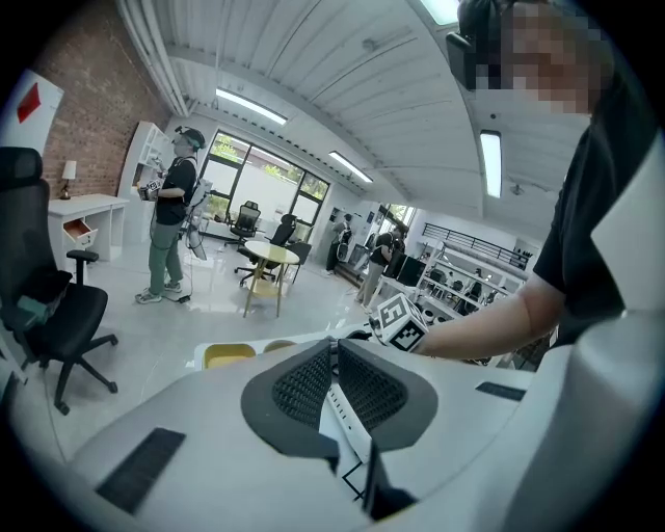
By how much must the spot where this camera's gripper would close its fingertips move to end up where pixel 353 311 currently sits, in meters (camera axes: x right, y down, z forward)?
(0.369, 0.835, 2.717)

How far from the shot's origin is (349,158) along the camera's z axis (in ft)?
11.397

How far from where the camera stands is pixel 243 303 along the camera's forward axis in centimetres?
174.8

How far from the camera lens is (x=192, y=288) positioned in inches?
60.19

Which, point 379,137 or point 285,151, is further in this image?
point 285,151

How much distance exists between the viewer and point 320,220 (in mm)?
4944

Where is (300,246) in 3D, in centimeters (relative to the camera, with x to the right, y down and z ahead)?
(-52.2, -26.8, 246.5)

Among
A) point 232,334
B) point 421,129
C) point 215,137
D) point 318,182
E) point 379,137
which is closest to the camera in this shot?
point 232,334

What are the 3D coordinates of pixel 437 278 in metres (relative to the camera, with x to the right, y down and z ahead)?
(2.255, 0.336, 3.016)

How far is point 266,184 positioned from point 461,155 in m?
4.486

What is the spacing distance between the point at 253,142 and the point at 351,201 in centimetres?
360.4

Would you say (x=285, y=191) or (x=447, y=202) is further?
(x=285, y=191)

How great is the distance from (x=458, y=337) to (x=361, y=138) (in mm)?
3374

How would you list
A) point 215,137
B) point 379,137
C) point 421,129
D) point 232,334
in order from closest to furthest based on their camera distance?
point 232,334, point 421,129, point 379,137, point 215,137

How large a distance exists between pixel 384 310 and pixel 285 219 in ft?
6.725

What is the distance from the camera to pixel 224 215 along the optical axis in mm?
3610

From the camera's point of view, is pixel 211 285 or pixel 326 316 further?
pixel 326 316

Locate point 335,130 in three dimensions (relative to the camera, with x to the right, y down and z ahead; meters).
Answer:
(0.028, -2.326, 2.250)

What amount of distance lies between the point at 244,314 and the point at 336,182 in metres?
4.719

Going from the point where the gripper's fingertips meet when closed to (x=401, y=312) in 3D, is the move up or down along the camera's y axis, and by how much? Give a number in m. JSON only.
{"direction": "down", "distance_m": 0.033}

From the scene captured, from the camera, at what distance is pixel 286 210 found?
4570 millimetres

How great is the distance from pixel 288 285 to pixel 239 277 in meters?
0.856

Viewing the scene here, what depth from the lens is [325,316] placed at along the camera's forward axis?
2270mm

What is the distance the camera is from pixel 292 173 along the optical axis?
4.225 metres

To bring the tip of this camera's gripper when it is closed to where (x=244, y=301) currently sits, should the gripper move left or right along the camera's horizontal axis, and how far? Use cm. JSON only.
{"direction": "left", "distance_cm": 112.7}

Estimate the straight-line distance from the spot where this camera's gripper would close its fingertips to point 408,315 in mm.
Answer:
175

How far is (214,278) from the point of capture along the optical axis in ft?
6.313
